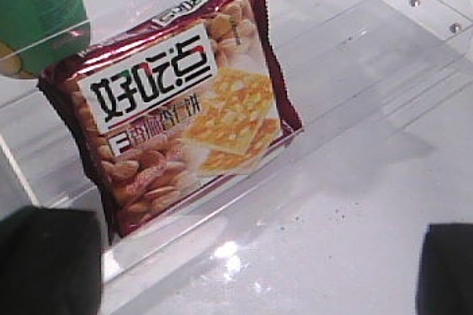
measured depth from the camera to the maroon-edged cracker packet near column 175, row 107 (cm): 38.4
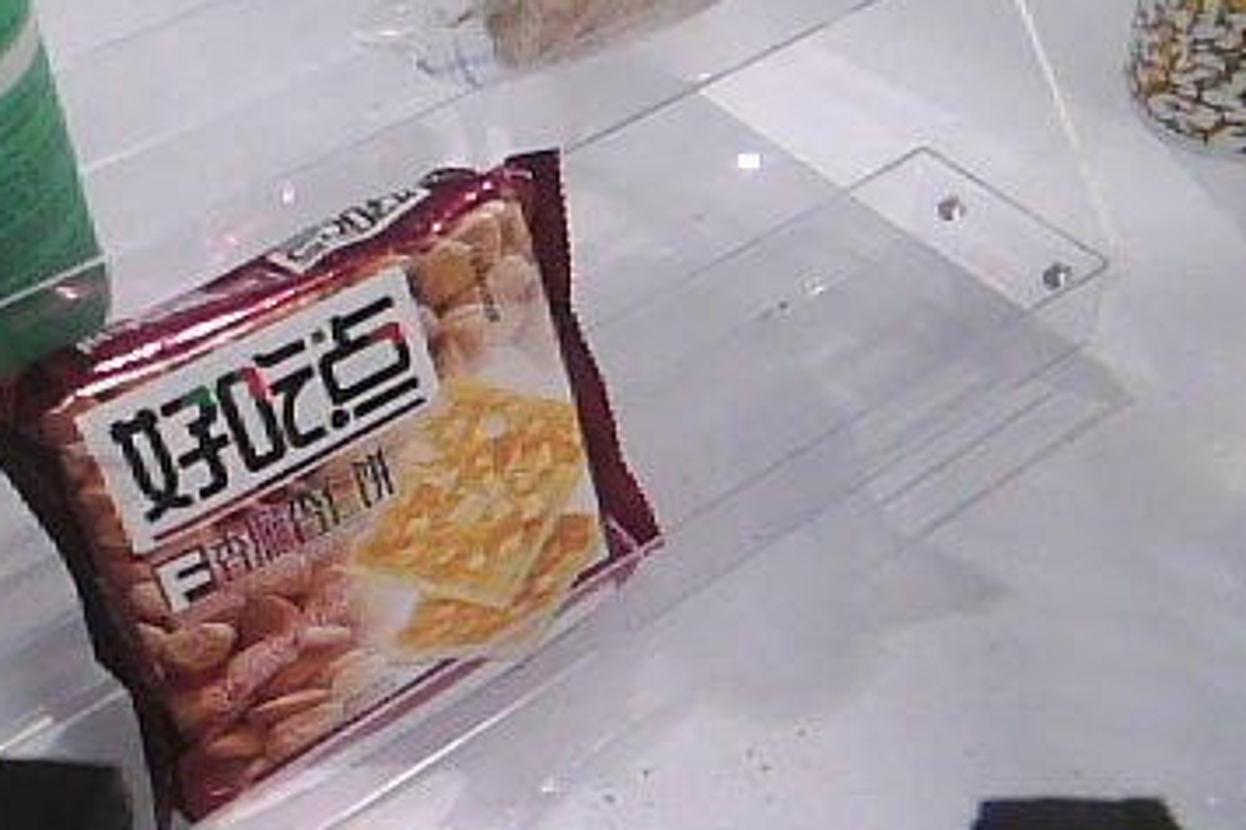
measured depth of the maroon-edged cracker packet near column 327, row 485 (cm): 38.4
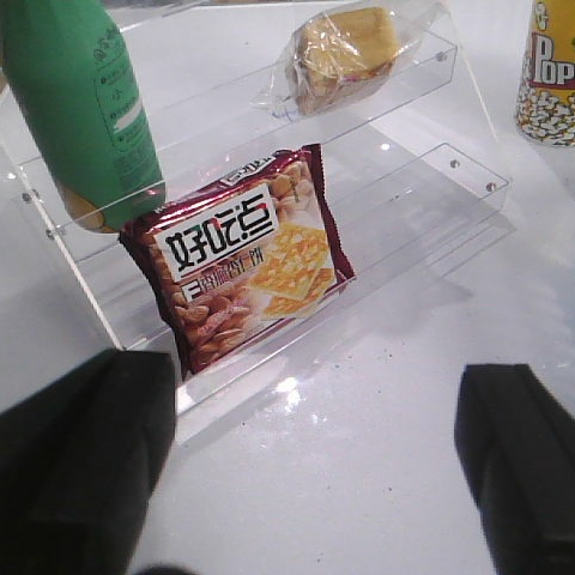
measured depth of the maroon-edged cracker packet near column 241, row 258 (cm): 38.3
